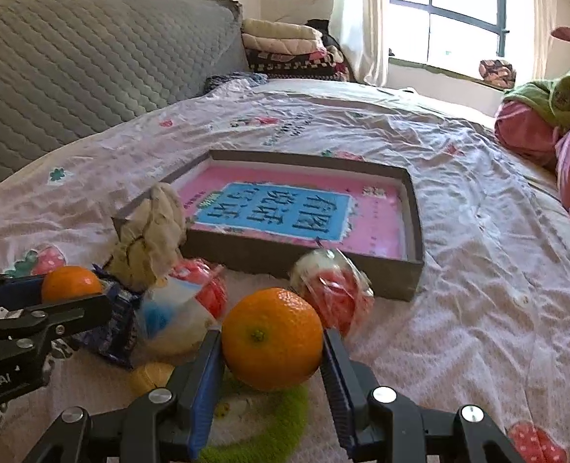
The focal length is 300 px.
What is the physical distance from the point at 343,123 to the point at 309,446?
2.324 feet

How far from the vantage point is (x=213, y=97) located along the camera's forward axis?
93.4 cm

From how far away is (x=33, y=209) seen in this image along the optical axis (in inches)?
14.21

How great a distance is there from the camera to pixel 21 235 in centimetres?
28.8

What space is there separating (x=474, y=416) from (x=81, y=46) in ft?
3.637

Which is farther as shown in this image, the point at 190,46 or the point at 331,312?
the point at 190,46

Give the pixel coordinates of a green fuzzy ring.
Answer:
[277, 433]

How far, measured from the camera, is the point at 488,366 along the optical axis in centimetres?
16.5

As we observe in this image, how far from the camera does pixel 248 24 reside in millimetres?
1667

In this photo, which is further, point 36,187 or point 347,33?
point 347,33

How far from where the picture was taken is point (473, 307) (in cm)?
21.9

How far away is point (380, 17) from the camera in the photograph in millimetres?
2036

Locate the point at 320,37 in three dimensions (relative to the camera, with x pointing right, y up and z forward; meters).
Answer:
(0.256, 1.365, 1.781)

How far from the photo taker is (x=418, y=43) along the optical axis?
2680 millimetres

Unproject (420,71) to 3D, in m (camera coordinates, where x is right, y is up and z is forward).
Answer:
(1.278, 1.528, 2.350)

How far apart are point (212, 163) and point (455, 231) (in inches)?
14.55

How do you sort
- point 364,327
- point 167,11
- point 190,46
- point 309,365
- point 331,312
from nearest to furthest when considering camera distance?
1. point 309,365
2. point 331,312
3. point 364,327
4. point 167,11
5. point 190,46

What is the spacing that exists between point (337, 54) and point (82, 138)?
1.911 metres
